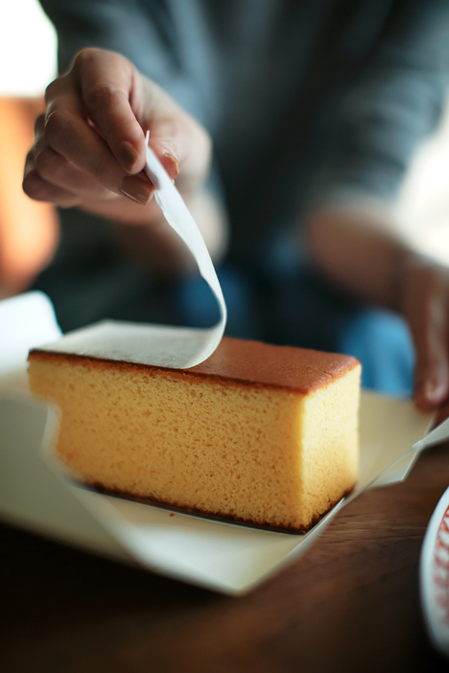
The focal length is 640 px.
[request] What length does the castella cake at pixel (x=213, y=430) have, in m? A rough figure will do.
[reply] The estimated length of the castella cake at pixel (x=213, y=430) is 0.14 m.
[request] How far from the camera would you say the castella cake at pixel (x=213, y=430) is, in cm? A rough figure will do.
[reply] The castella cake at pixel (x=213, y=430) sits 27 cm from the camera.
